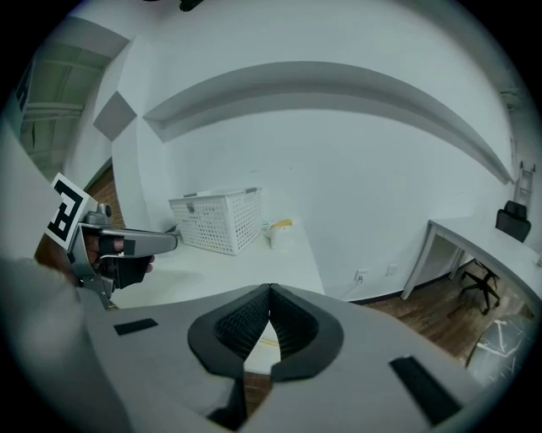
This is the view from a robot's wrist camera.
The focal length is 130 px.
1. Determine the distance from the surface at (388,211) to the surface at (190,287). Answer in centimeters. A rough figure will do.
94
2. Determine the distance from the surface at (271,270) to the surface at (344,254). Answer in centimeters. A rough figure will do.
54
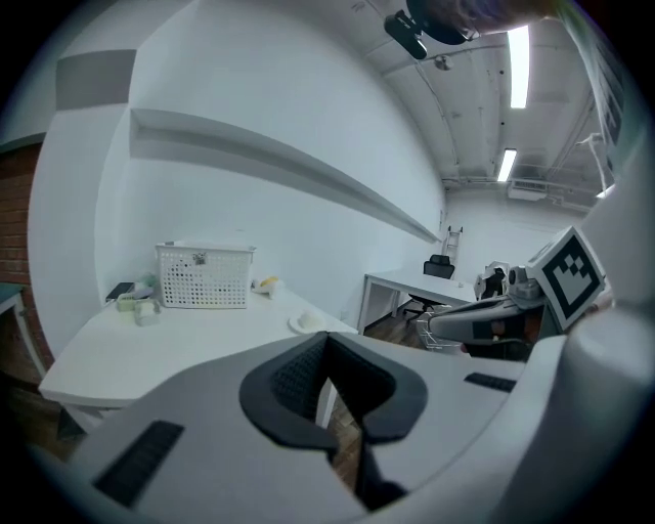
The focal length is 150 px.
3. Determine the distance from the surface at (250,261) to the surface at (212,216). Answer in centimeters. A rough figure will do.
36
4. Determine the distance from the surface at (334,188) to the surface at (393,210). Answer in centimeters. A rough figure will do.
89
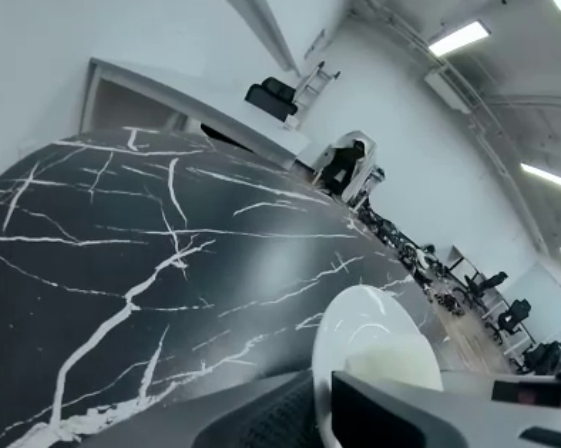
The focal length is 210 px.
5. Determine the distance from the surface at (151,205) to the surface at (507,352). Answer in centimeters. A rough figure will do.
608
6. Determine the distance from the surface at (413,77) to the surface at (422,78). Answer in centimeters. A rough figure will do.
18
